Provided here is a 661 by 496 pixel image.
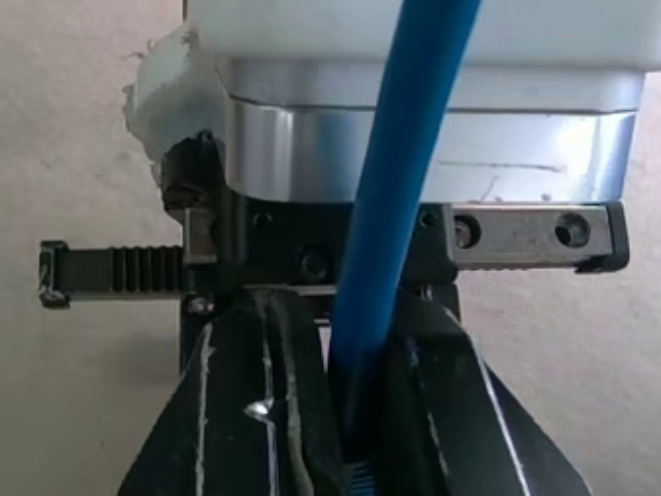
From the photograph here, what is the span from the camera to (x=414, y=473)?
0.218 feet

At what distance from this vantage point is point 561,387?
177mm

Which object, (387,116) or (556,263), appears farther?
(556,263)

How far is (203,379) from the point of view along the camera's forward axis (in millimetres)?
73

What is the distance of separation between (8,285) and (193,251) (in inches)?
3.29

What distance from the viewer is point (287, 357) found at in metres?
0.077

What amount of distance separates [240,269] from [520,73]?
0.143 ft

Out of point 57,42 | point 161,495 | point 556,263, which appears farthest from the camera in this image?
point 57,42

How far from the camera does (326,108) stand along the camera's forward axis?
9.2cm

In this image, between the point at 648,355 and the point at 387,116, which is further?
the point at 648,355

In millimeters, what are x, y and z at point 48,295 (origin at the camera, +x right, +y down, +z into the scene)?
(-54, 9, 144)

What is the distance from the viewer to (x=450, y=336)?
0.263 ft

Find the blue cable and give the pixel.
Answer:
(428, 120)

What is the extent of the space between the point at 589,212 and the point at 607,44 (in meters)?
0.033

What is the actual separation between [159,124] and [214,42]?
0.159ft

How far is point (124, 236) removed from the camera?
0.639ft

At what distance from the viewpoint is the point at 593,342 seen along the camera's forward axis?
184 mm

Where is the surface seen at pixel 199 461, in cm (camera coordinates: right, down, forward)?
(-1.1, 1.8, 6.4)
